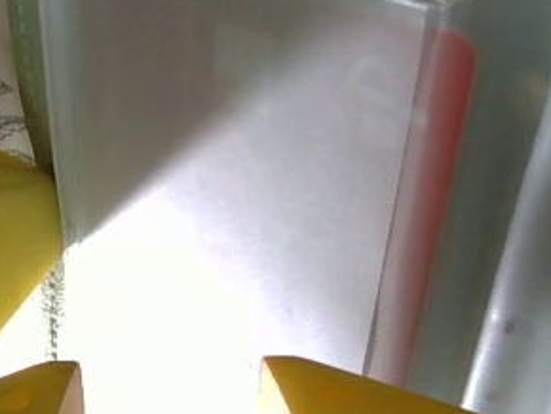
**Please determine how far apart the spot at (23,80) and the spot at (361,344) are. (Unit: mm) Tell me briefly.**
approx 76 millimeters

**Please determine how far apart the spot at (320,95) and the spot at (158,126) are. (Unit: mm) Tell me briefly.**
approx 28 millimeters

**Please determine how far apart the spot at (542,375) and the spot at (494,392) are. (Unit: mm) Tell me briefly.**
approx 7 millimeters

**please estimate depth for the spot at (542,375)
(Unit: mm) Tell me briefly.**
Roughly 92 millimeters from the viewpoint.

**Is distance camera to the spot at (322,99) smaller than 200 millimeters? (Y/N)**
Y

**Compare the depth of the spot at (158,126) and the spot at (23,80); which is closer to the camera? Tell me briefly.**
The spot at (158,126), I think.

